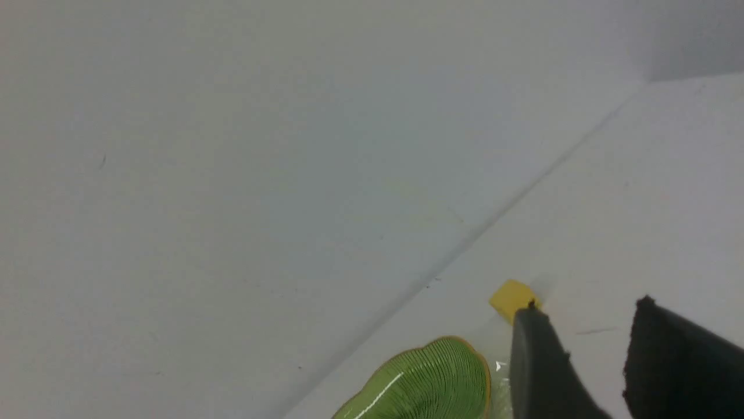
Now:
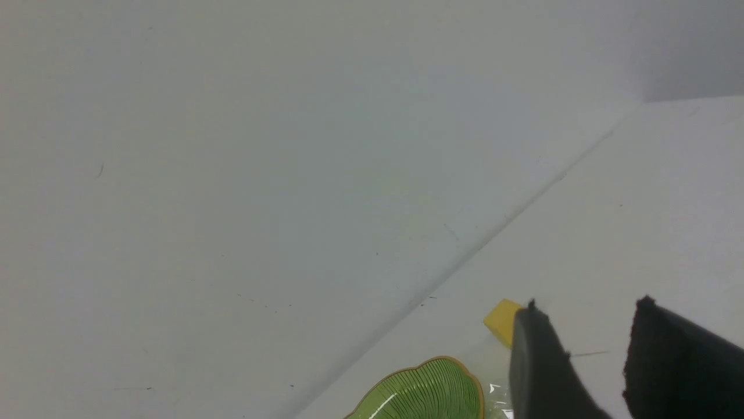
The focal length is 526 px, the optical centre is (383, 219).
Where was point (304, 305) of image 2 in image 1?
[311, 287]
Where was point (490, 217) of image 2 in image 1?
[495, 198]
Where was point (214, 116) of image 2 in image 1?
[217, 100]
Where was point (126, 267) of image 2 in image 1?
[133, 252]
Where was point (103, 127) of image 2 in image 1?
[106, 113]
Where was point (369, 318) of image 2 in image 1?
[376, 300]
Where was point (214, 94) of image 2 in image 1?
[216, 78]
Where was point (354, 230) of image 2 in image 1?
[359, 212]
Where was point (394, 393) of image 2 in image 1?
[401, 373]
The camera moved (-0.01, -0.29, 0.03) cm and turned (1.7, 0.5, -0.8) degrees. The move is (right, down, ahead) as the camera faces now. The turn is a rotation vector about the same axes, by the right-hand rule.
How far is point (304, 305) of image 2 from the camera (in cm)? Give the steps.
Match in image 1: (311, 287)
Lens distortion: small
Without the rotation = (311, 287) rotated by (-1.7, -0.5, 0.8) degrees = (305, 302)
Disparity in y = 302 − 305 = -3 px, too small to triangulate
Estimated depth ≈ 80.3 cm
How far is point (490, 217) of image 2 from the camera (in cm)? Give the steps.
Match in image 1: (495, 198)
Lens distortion: small
Without the rotation = (495, 198) rotated by (-1.7, -0.5, 0.8) degrees = (490, 215)
Disparity in y = 215 − 217 = -2 px, too small to triangulate
Estimated depth ≈ 81.5 cm
